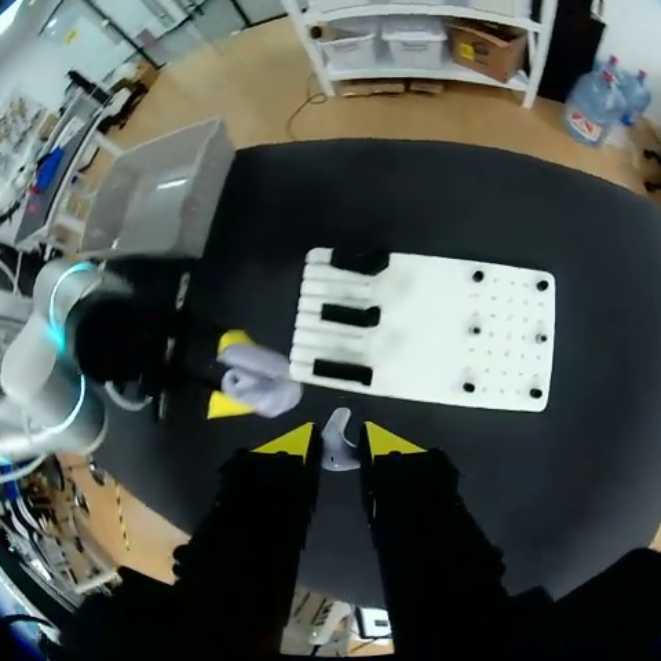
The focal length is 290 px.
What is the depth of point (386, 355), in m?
0.306
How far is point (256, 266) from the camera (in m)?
0.367
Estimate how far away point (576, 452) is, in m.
0.243
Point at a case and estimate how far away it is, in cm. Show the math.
Pixel: (260, 382)
Endpoints: (220, 354), (298, 402)
Apparent size = √((298 − 220)² + (402 − 354)²) = 92 px
True size ≈ 5.9 cm
Distance = focal length × true size / apparent size = 290 × 5.9 / 92 = 18.6 cm
